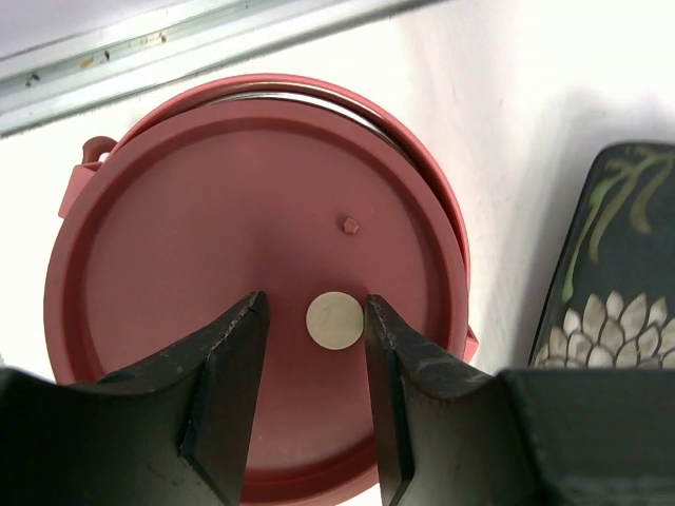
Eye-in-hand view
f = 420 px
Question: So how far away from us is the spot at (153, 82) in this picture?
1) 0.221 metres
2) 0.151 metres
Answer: 1

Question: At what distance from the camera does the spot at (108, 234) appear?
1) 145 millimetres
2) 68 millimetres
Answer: 1

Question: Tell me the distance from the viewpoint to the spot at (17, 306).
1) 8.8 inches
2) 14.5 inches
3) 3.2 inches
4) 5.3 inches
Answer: 1

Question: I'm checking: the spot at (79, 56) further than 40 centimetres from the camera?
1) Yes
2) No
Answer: 2

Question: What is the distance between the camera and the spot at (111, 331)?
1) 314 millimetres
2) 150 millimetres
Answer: 2

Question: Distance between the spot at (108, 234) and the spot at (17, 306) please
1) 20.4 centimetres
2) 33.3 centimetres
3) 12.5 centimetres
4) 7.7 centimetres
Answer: 3

